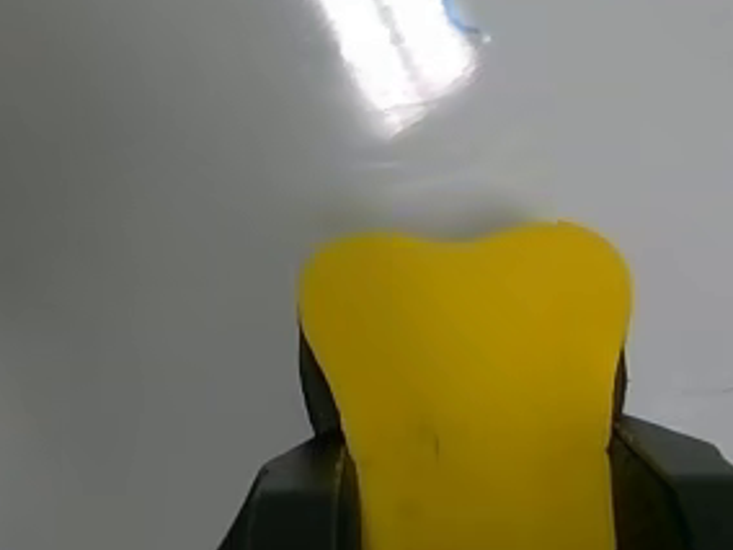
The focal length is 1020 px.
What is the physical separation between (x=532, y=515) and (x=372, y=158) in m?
0.061

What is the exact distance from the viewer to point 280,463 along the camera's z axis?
0.283 feet

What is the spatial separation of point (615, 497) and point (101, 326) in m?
0.072

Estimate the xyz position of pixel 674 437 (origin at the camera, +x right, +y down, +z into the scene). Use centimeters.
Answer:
(2.7, 1.4, 8.8)

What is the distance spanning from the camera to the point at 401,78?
0.136 metres

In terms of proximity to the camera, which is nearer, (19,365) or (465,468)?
(465,468)

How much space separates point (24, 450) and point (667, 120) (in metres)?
0.094

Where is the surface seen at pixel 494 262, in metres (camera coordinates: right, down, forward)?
(0.012, -0.001, 0.098)

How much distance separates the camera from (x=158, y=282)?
131 mm

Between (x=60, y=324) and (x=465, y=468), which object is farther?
(x=60, y=324)

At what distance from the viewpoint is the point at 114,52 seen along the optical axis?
0.135 metres

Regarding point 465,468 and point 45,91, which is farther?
point 45,91

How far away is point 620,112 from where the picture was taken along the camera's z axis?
13.5 cm

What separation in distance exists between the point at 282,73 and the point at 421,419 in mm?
62

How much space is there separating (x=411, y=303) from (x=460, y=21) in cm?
5.5

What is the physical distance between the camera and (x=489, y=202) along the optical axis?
13.4 cm

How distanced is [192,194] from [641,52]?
62 millimetres

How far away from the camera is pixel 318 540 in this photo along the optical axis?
0.238 ft

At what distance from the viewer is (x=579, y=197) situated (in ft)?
0.441

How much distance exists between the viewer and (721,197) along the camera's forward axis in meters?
0.134

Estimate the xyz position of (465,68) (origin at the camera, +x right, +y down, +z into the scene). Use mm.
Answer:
(13, -27, 136)
